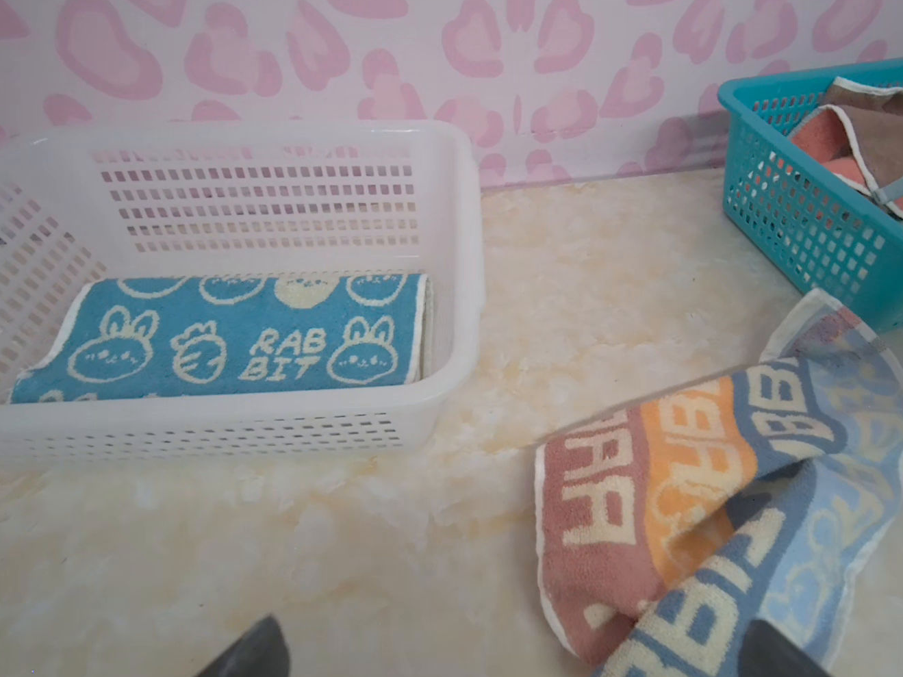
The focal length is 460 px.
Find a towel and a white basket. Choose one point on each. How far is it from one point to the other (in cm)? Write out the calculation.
Towel: pixel (216, 334), depth ≈ 34.3 cm
White basket: pixel (79, 205), depth ≈ 36.9 cm
Difference in the image plane ≈ 16.1 cm
Depth difference = 36.9 - 34.3 = 2.6 cm
Total distance = √(difference in the image plane² + depth difference²) = √(16.1² + 2.6²) = 16.3 cm
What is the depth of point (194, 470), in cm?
30.4
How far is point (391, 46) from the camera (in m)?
0.425
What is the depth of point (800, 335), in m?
0.359
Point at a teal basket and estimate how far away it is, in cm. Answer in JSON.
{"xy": [878, 259], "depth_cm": 32.2}
